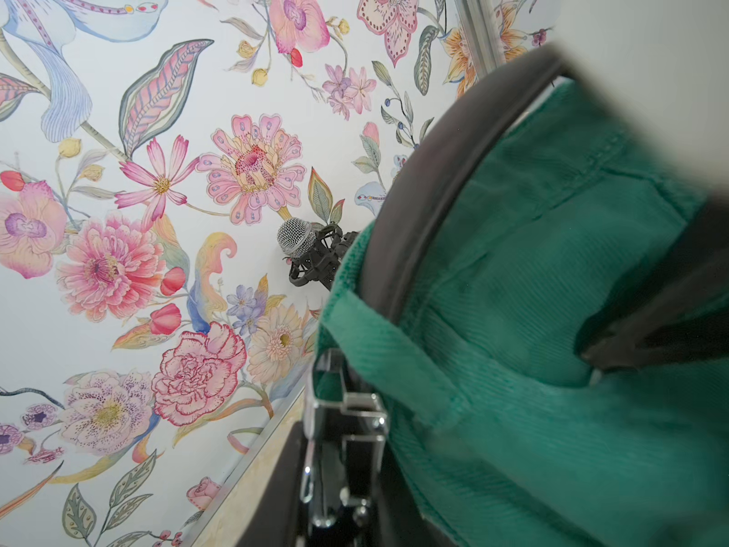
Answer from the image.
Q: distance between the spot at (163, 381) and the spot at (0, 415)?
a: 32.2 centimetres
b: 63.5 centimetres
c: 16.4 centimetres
c
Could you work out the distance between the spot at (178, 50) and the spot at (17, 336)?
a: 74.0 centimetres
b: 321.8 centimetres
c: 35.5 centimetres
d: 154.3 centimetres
c
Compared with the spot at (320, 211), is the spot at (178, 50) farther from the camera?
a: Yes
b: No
b
